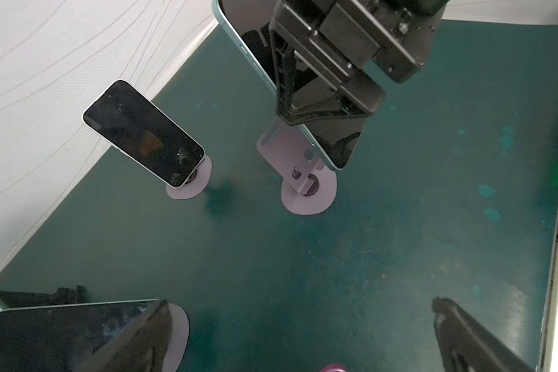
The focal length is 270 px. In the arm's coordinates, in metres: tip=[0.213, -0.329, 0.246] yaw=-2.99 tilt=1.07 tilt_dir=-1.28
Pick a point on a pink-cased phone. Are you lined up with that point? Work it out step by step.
Pink-cased phone: pixel (335, 368)
Going straight down, the gripper lands at: (355, 343)
Offset right in the image ≈ -0.005 m
Offset up in the image ≈ -0.017 m
Image right, in the arm's axes = (cos(yaw), sin(yaw)) = (cos(-2.99), sin(-2.99)) = (-0.989, -0.151)
Image up, in the arm's axes = (-sin(yaw), cos(yaw)) = (0.151, -0.989)
Move = offset right · image right + offset up · image up = -0.005 · (-0.989, -0.151) + (-0.017) · (0.151, -0.989) = (0.002, 0.018) m
Goal = tip + move = (0.213, -0.329) + (0.002, 0.018) = (0.215, -0.311) m
Distance to move = √(0.002² + 0.018²) = 0.018 m
Lined up (within 0.02 m)? 0.018 < 0.02, so yes
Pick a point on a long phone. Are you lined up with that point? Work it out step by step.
Long phone: pixel (243, 3)
Going straight down, the gripper lands at: (355, 343)
Offset right in the image ≈ -0.033 m
Offset up in the image ≈ 0.176 m
Image right, in the arm's axes = (cos(yaw), sin(yaw)) = (cos(-2.99), sin(-2.99)) = (-0.989, -0.151)
Image up, in the arm's axes = (-sin(yaw), cos(yaw)) = (0.151, -0.989)
Move = offset right · image right + offset up · image up = -0.033 · (-0.989, -0.151) + 0.176 · (0.151, -0.989) = (0.059, -0.169) m
Goal = tip + move = (0.213, -0.329) + (0.059, -0.169) = (0.272, -0.498) m
Distance to move = √(0.059² + (-0.169)²) = 0.179 m
Lined up (within 0.02 m)? 0.179 ≥ 0.02, so no
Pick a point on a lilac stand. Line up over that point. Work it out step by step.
Lilac stand: pixel (305, 171)
Going straight down, the gripper lands at: (355, 343)
Offset right in the image ≈ -0.038 m
Offset up in the image ≈ 0.171 m
Image right, in the arm's axes = (cos(yaw), sin(yaw)) = (cos(-2.99), sin(-2.99)) = (-0.989, -0.151)
Image up, in the arm's axes = (-sin(yaw), cos(yaw)) = (0.151, -0.989)
Move = offset right · image right + offset up · image up = -0.038 · (-0.989, -0.151) + 0.171 · (0.151, -0.989) = (0.063, -0.163) m
Goal = tip + move = (0.213, -0.329) + (0.063, -0.163) = (0.276, -0.492) m
Distance to move = √(0.063² + (-0.163)²) = 0.175 m
Lined up to begin with (within 0.02 m)? 0.175 ≥ 0.02, so no
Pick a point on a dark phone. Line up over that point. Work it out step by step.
Dark phone: pixel (123, 116)
Going straight down, the gripper lands at: (355, 343)
Offset right in the image ≈ -0.258 m
Offset up in the image ≈ 0.233 m
Image right, in the arm's axes = (cos(yaw), sin(yaw)) = (cos(-2.99), sin(-2.99)) = (-0.989, -0.151)
Image up, in the arm's axes = (-sin(yaw), cos(yaw)) = (0.151, -0.989)
Move = offset right · image right + offset up · image up = -0.258 · (-0.989, -0.151) + 0.233 · (0.151, -0.989) = (0.290, -0.191) m
Goal = tip + move = (0.213, -0.329) + (0.290, -0.191) = (0.503, -0.520) m
Distance to move = √(0.290² + (-0.191)²) = 0.347 m
Lined up to begin with (within 0.02 m)? 0.347 ≥ 0.02, so no
